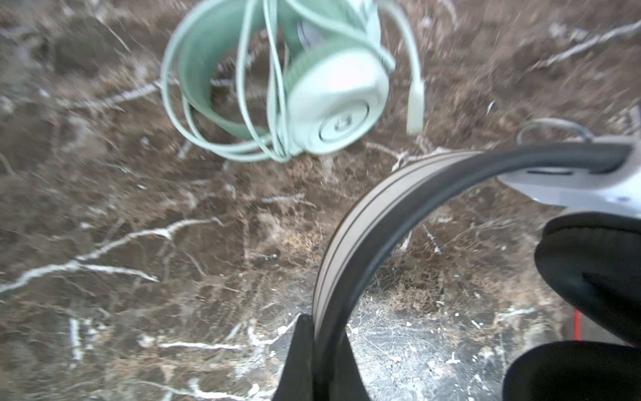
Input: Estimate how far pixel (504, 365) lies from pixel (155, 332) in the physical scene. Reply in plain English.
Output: Somewhere around 14.1 inches.
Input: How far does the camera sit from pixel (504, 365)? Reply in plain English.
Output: Maybe 8.9 inches.
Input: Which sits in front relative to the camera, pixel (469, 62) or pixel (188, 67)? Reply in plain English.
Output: Pretty sure it's pixel (188, 67).
